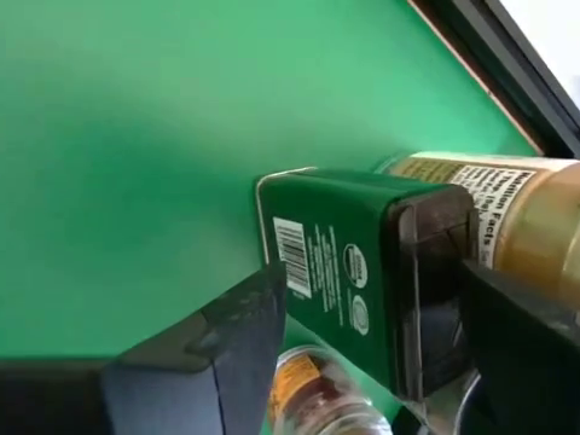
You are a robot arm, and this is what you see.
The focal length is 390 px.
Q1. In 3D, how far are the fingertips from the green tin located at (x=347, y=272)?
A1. ~0.009 meters

